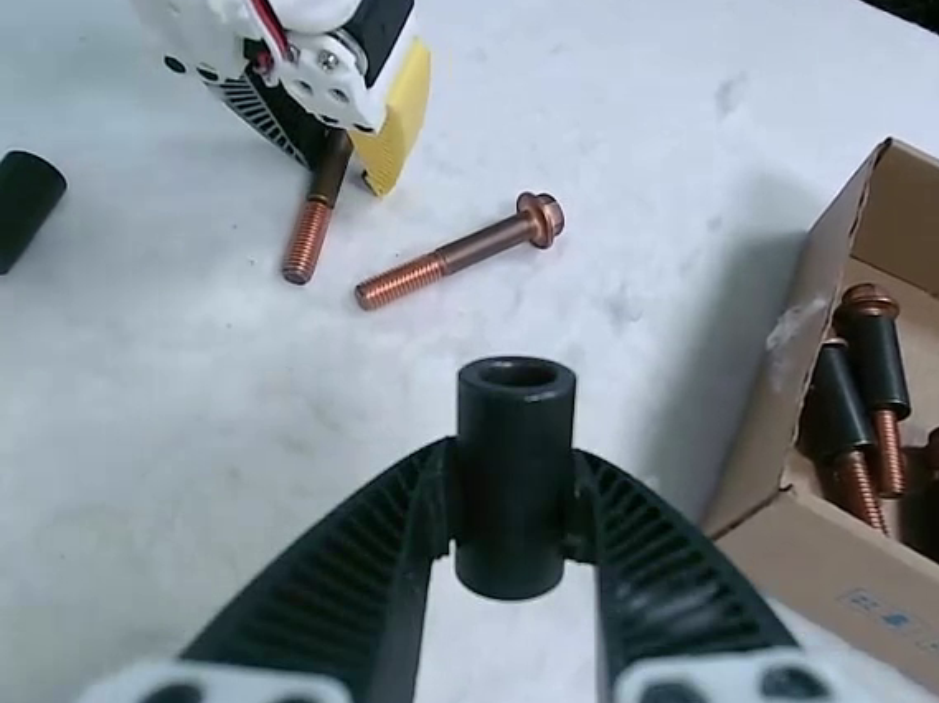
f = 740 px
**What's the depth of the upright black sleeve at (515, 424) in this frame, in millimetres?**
124 millimetres

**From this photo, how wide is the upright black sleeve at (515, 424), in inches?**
0.8 inches

